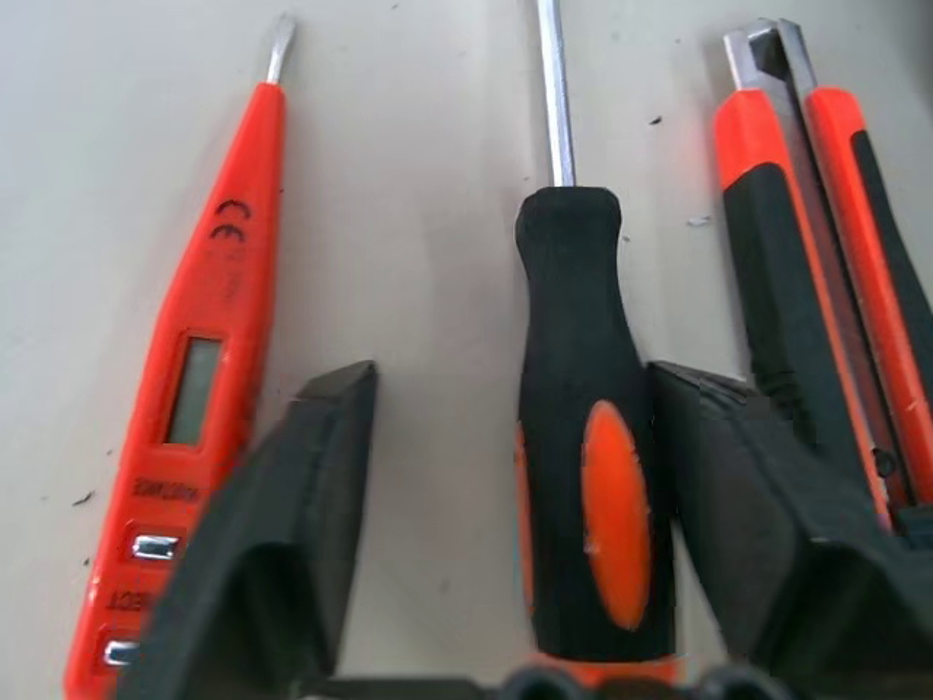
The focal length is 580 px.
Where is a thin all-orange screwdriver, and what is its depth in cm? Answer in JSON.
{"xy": [185, 400], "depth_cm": 8.8}
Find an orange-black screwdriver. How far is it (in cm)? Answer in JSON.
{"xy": [585, 480], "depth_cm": 8.4}
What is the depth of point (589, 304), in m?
0.09
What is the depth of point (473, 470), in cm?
10.1
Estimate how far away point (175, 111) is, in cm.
10.7
